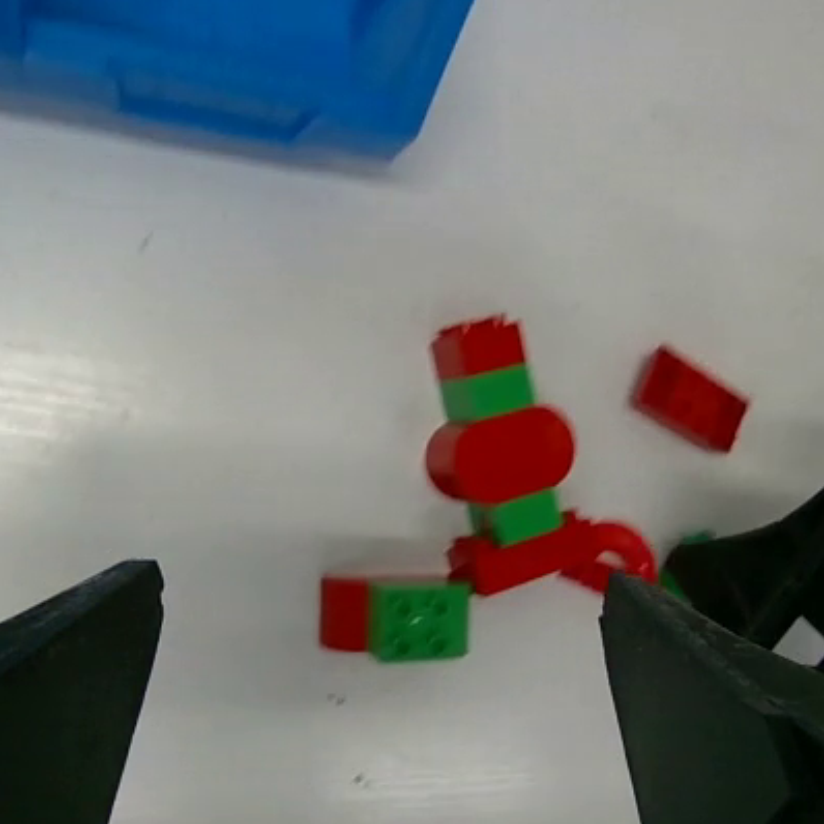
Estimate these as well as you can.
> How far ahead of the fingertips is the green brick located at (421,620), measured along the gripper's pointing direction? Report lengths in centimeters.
9.4 cm
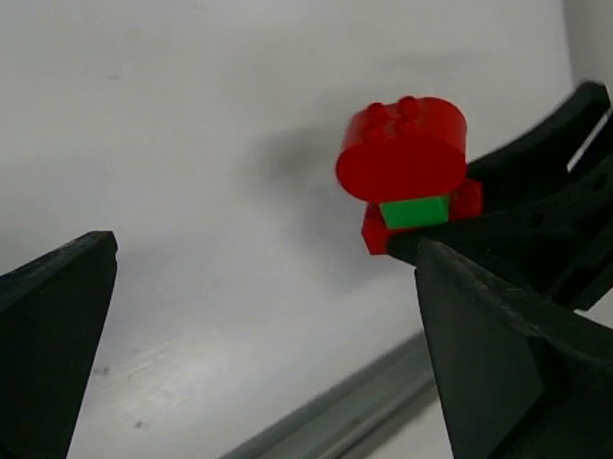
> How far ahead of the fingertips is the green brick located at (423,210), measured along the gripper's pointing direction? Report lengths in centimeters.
8.4 cm
